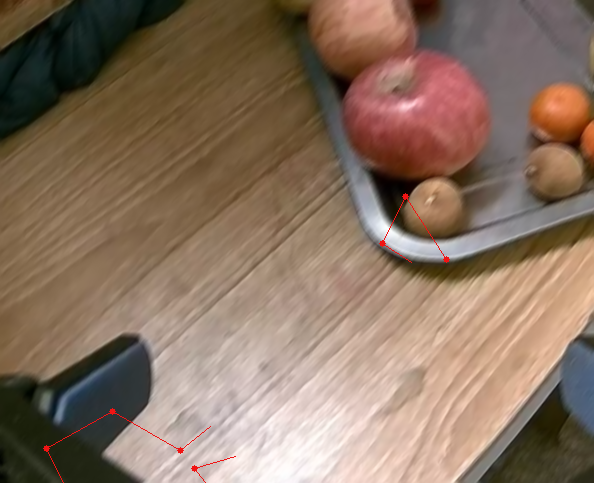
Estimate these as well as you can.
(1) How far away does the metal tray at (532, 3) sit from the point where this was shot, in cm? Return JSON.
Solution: {"answer_cm": 38.9}
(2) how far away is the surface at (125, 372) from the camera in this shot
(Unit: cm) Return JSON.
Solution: {"answer_cm": 11.6}
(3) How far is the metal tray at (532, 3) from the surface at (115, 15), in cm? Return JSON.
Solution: {"answer_cm": 28.5}
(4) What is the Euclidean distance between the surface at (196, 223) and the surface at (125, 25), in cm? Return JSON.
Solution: {"answer_cm": 17.7}
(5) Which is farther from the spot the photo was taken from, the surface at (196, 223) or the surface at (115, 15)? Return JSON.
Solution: {"answer": "surface at (115, 15)"}
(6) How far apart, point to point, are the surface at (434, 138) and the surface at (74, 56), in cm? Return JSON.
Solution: {"answer_cm": 26.2}
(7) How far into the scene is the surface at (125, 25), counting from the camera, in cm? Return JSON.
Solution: {"answer_cm": 42.3}
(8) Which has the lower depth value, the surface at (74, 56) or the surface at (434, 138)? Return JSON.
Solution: {"answer": "surface at (434, 138)"}
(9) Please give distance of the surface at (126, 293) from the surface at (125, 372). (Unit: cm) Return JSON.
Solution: {"answer_cm": 21.3}
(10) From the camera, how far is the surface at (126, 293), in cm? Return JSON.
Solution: {"answer_cm": 32.1}
